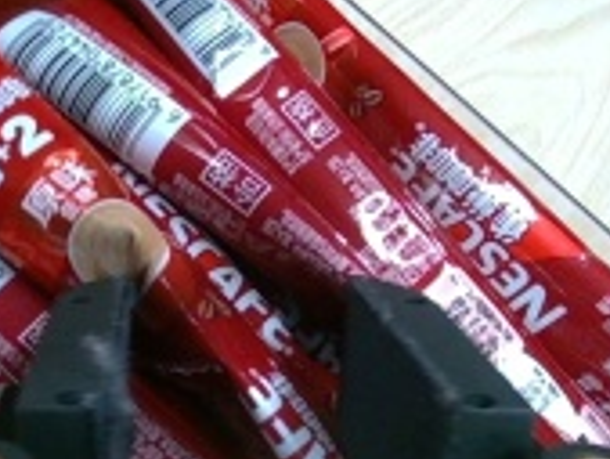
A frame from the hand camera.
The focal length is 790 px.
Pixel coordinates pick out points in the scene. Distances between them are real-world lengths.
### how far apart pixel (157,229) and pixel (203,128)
approximately 1.7 centimeters

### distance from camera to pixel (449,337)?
approximately 8.4 centimeters

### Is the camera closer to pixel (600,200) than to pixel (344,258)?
no

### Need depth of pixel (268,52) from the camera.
approximately 12.6 centimeters

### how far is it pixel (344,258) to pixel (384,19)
approximately 18.6 centimeters

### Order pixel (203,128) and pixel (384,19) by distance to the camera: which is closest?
pixel (203,128)

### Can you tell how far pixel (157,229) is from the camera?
approximately 10.8 centimeters

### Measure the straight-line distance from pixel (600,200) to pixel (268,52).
approximately 16.0 centimeters

